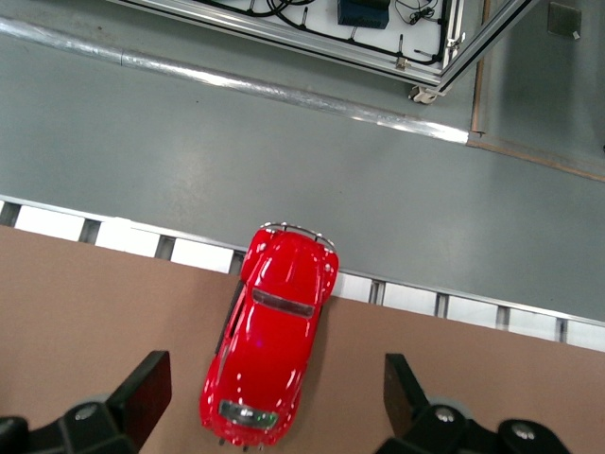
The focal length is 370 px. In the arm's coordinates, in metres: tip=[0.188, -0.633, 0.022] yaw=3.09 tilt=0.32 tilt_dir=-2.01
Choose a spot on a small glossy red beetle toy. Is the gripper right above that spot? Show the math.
Small glossy red beetle toy: pixel (272, 336)
Where the gripper would land: (280, 362)
Offset right in the picture ≈ -0.005 m
Offset up in the picture ≈ 0.012 m
Picture right, in the arm's axes = (cos(yaw), sin(yaw)) = (cos(3.09), sin(3.09)) = (-0.999, 0.052)
Picture up, in the arm's axes = (-sin(yaw), cos(yaw)) = (-0.052, -0.999)
Move = offset right · picture right + offset up · picture up = -0.005 · (-0.999, 0.052) + 0.012 · (-0.052, -0.999) = (0.004, -0.012) m
Goal = tip + move = (0.188, -0.633) + (0.004, -0.012) = (0.192, -0.645) m
Distance to move = √(0.004² + (-0.012)²) = 0.013 m
Lined up (within 0.02 m)? 0.013 < 0.02, so yes
